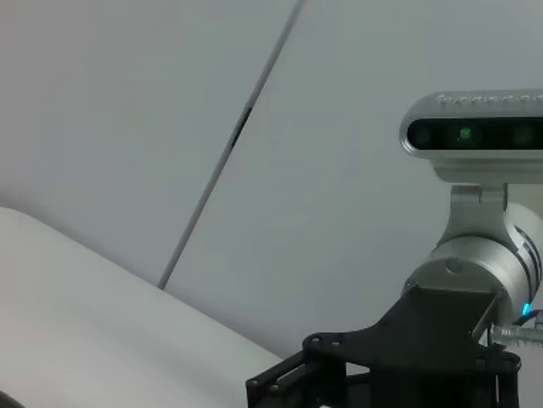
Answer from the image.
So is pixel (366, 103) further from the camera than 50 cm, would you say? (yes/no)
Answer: Yes
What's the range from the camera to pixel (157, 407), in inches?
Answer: About 23.5 in
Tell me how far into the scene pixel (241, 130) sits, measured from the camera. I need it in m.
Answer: About 0.868 m
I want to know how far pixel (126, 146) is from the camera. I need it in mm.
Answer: About 896 mm
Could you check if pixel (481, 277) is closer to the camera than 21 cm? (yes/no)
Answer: No
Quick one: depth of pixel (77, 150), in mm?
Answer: About 908 mm
